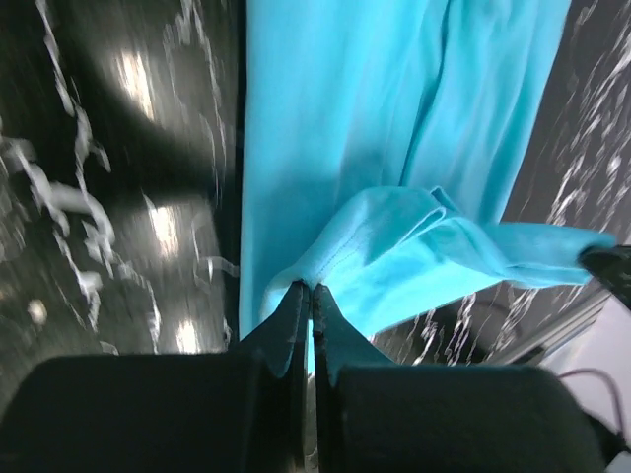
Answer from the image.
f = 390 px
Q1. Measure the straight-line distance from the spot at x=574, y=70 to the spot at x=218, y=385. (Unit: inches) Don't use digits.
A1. Fourteen inches

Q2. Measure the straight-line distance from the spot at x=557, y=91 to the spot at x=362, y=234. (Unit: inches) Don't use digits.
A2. Nine inches

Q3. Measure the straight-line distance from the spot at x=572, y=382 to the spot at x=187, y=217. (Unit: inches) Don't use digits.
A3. Thirty-five inches

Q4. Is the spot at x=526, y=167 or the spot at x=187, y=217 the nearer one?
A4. The spot at x=187, y=217

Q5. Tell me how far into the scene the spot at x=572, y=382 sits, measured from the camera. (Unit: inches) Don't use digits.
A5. Thirty inches

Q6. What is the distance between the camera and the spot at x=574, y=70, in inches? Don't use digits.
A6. Eleven inches

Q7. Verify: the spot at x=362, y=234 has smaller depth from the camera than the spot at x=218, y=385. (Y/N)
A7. N

